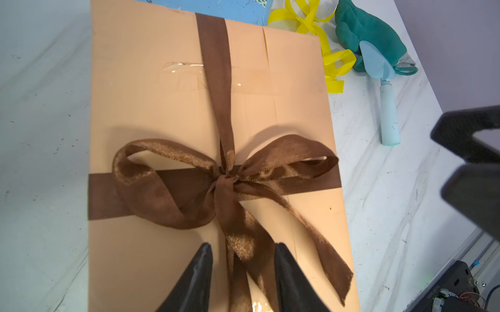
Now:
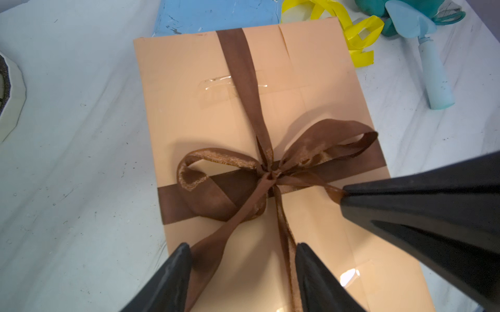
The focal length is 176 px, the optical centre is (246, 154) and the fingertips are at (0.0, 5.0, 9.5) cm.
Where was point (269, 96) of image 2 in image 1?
[241, 97]
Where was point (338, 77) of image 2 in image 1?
[309, 95]
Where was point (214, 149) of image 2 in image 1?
[165, 142]
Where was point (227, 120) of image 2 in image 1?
[190, 112]
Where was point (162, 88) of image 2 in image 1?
[117, 57]
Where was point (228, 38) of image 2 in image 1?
[207, 24]
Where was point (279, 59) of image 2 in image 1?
[257, 62]
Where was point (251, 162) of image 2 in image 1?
[208, 162]
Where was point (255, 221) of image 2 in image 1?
[201, 228]
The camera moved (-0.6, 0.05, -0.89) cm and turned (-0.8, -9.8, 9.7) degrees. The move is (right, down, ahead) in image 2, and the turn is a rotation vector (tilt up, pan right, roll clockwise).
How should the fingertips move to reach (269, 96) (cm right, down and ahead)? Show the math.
Match in image 1: (241, 97)
Lens distortion: small
Without the rotation = (241, 97) rotated by (0.8, 9.8, -9.7) degrees = (261, 93)
Shift in x = 261 - 269 = -8 px, too small to triangulate
Estimated depth ≈ 12.5 cm
Right of the camera ≈ 1.7 cm
Down from the camera ≈ -3.8 cm
From the fingertips = (right, down, depth) - fingertips = (1.7, -3.8, 12.5) - (0.0, 5.0, 9.5) = (1.7, -8.8, 3.0) cm
Between the fingers? no
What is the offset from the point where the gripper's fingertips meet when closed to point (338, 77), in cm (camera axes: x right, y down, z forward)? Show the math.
Match in image 1: (309, 95)
Lens distortion: small
Without the rotation = (309, 95) rotated by (0.8, 9.8, -9.7) degrees = (333, 74)
Shift in x = 333 - 338 = -5 px, too small to triangulate
Estimated depth ≈ 13.6 cm
Right of the camera ≈ 7.2 cm
Down from the camera ≈ -5.6 cm
From the fingertips = (right, down, depth) - fingertips = (7.2, -5.6, 13.6) - (0.0, 5.0, 9.5) = (7.2, -10.6, 4.1) cm
Between the fingers? no
